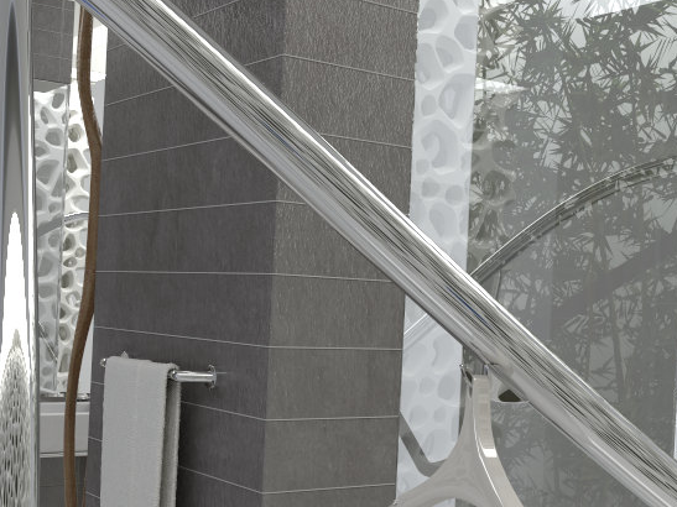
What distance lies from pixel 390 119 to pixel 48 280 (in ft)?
8.05

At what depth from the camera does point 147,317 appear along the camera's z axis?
7.87ft

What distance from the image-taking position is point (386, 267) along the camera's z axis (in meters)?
1.10

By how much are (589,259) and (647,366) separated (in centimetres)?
33

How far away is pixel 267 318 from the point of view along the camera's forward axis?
2.00m

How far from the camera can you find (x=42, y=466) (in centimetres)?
410

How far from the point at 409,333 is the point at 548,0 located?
31.9 inches

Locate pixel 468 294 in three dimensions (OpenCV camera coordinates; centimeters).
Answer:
(13, 4, 112)

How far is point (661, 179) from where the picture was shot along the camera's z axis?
104 inches

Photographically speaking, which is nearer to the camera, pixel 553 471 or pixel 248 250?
pixel 248 250

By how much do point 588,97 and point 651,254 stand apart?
0.42 meters

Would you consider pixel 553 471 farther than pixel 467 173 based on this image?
Yes

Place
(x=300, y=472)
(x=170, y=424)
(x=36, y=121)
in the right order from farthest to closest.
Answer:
(x=36, y=121), (x=170, y=424), (x=300, y=472)

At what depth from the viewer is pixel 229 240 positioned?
2.13m

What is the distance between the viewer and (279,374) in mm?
2001

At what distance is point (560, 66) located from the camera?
2.44m

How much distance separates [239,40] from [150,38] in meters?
1.16

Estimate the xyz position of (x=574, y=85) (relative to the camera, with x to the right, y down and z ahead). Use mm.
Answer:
(525, -372, 2464)

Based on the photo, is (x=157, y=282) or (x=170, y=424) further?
(x=157, y=282)

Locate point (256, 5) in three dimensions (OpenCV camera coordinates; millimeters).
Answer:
(-155, -470, 2101)

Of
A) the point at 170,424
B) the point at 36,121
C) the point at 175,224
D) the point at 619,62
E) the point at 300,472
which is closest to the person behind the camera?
the point at 300,472

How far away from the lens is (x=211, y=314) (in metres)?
2.17

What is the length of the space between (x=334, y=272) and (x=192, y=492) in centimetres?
54
